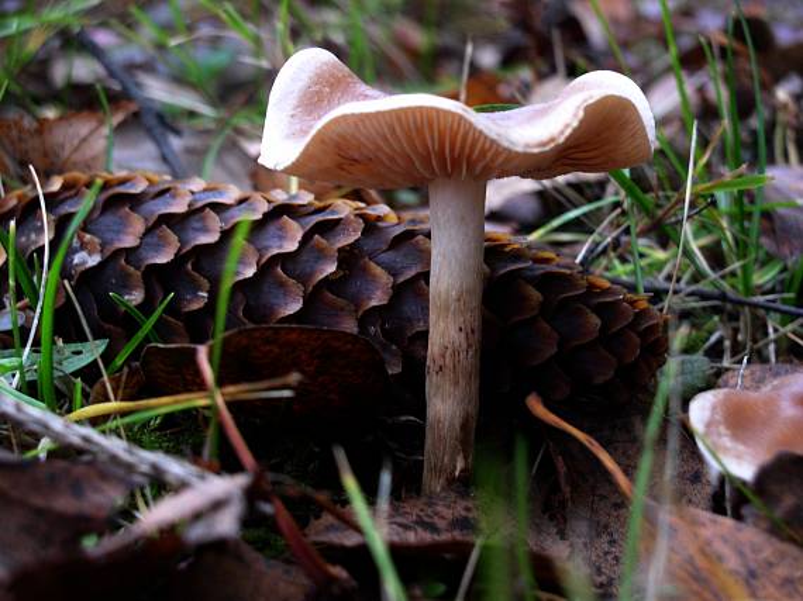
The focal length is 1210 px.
How much further from the camera does the small stick at (141, 102) appear to be than the brown fallen leaf at (434, 536) (cm)? Answer in a sentence.
=> In this image, the small stick at (141, 102) is behind the brown fallen leaf at (434, 536) by roughly 10.8 cm.
For this image, determine the depth of the dry leaf at (276, 356). In cm, please. Answer in a sentence.
=> The dry leaf at (276, 356) appears at a camera distance of 16.8 cm.
Between the mushroom at (454, 179) and the dry leaf at (276, 356), how far is it (cm)? Answer in a sentence.
=> The vector from the dry leaf at (276, 356) to the mushroom at (454, 179) has a length of 3.8 cm.
At what distance from the camera does the mushroom stem appear (cm)? Answer in a sentence.
=> Looking through the camera, the mushroom stem is about 18.0 cm away.
What's nearer the camera in this picture, the surface at (757, 452) or the surface at (199, 417)? Answer in a sentence.
=> Comparing the surface at (757, 452) with the surface at (199, 417), the nearer to the camera is the surface at (757, 452).
Can you see whether the surface at (660, 510) or the surface at (364, 228) is farther from the camera? Answer in a sentence.
=> Looking at the surface at (660, 510) and the surface at (364, 228), the one further back is the surface at (364, 228).
